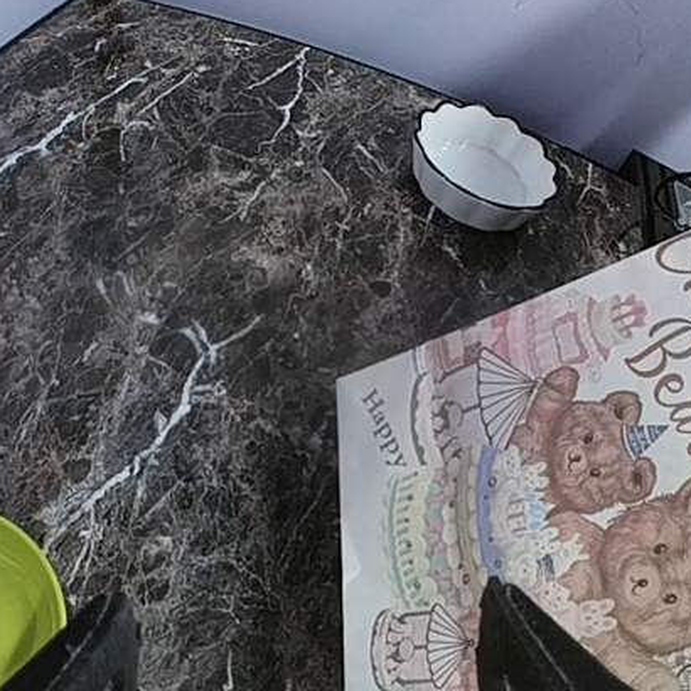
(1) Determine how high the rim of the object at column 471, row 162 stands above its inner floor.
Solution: Approx. 0.030m
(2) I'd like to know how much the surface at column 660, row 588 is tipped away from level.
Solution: Approx. 51°
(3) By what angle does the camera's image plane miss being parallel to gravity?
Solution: Approx. 57°
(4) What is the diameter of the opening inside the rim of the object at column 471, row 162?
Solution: Approx. 0.127m
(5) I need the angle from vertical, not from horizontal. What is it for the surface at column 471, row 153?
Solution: Approx. 72°
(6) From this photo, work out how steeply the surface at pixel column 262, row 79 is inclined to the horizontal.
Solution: Approx. 0°
